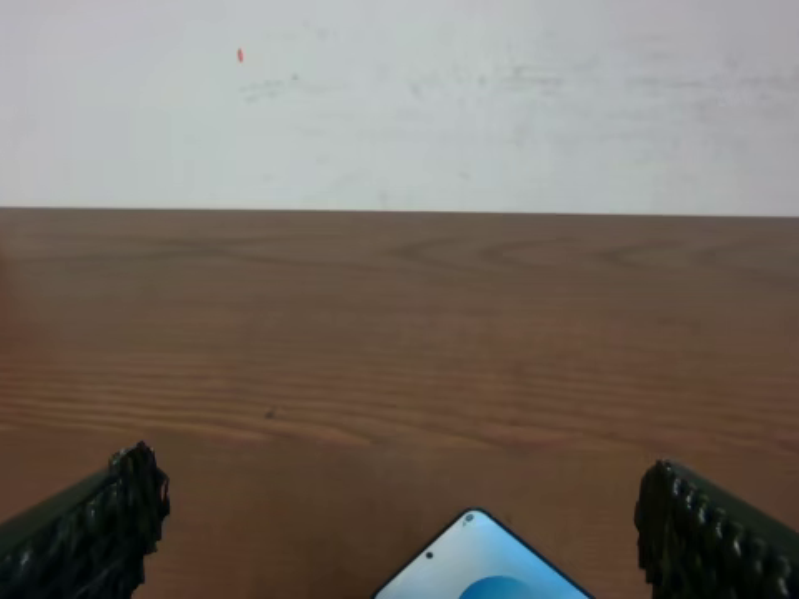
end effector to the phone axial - 9.7 cm
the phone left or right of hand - right
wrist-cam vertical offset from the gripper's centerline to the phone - down by 14.5 cm
